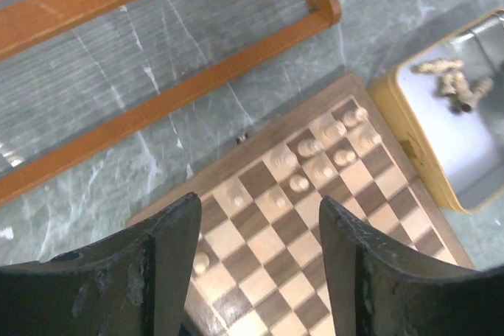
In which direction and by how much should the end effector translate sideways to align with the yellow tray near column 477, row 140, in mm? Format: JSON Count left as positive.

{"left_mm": -272}

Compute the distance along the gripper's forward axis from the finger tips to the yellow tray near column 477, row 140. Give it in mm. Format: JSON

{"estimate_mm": 204}

